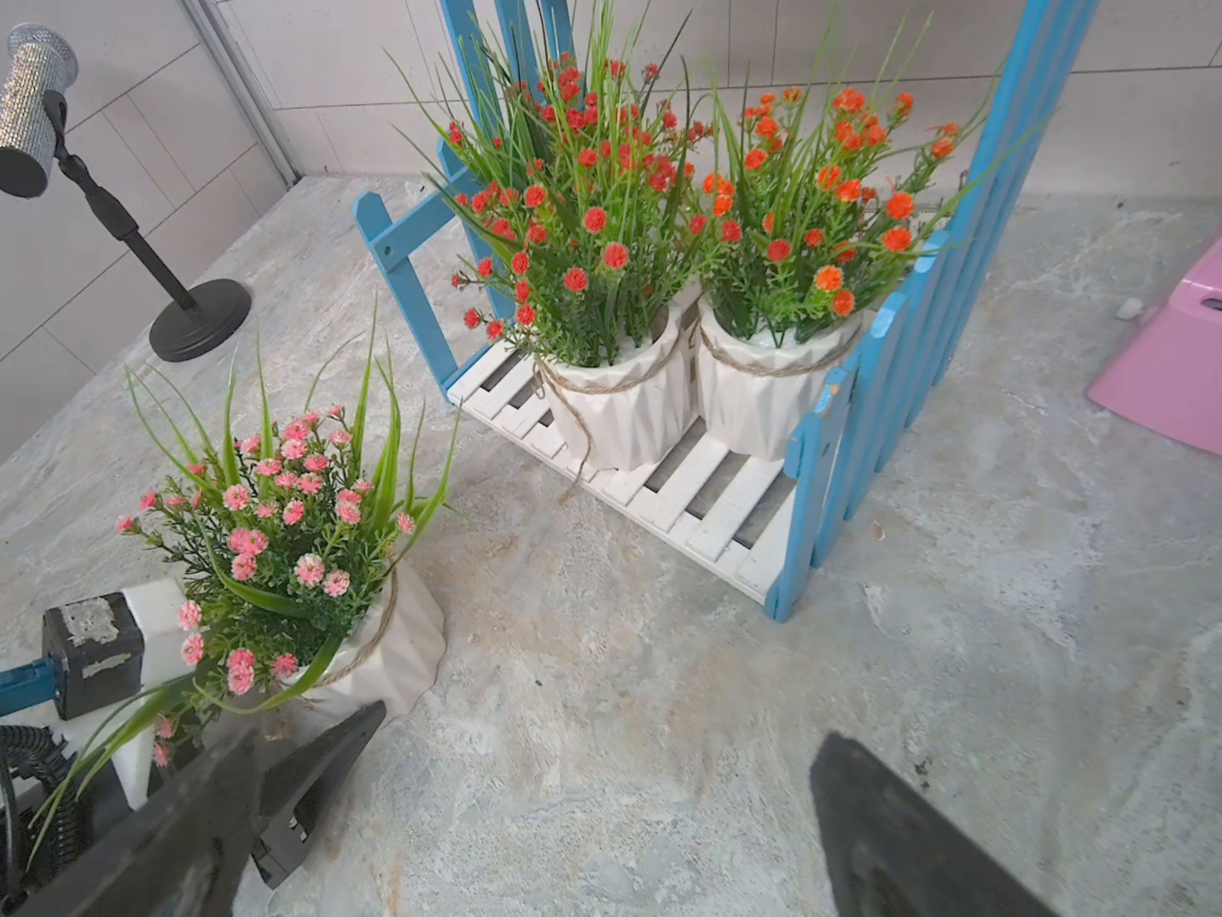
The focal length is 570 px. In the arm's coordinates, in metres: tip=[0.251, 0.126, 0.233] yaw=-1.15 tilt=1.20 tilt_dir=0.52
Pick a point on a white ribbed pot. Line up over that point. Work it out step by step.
White ribbed pot: pixel (385, 662)
Going straight down, the gripper lands at: (664, 894)
Gap right in the picture ~ -0.135 m
Gap up in the picture ~ 0.092 m
Picture right, in the arm's axes = (cos(yaw), sin(yaw)) = (cos(-1.15), sin(-1.15)) = (0.408, -0.913)
Picture up, in the arm's axes = (-sin(yaw), cos(yaw)) = (0.913, 0.408)
Move = gap right * picture right + gap up * picture up = -0.135 * (0.408, -0.913) + 0.092 * (0.913, 0.408) = (0.029, 0.161) m
Goal = tip + move = (0.251, 0.126) + (0.029, 0.161) = (0.280, 0.287) m
Length of the move = sqrt(0.029**2 + 0.161**2) = 0.164 m
Lined up already (within 0.02 m)? 0.164 >= 0.02, so no
